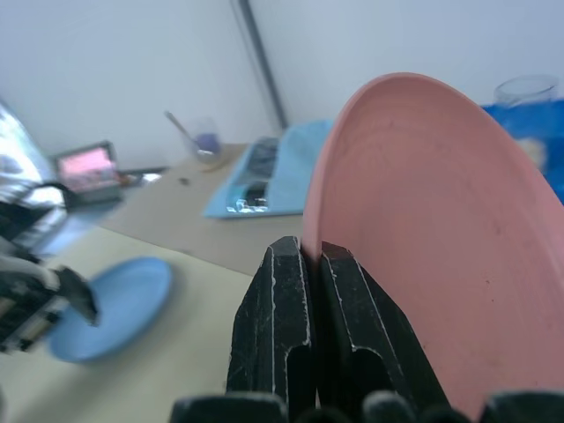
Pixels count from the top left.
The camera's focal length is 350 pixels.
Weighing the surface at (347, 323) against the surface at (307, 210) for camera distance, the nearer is the surface at (347, 323).
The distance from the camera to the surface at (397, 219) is six inches.
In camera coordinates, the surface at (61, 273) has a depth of twelve inches.
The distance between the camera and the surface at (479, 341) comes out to six inches.
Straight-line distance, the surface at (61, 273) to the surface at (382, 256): eleven inches.
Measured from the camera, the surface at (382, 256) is five inches away.
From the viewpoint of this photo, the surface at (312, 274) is three inches away.
